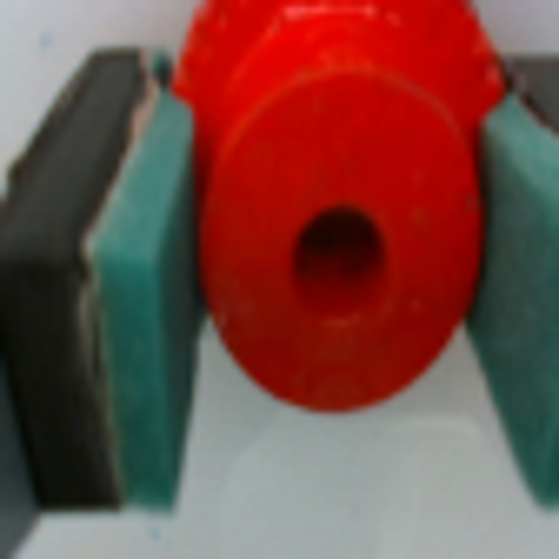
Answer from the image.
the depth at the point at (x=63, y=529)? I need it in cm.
roughly 28.1 centimeters
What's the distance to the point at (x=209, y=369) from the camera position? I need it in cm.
roughly 25.8 centimeters
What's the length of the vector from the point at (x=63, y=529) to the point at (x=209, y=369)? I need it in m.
roughly 0.152 meters
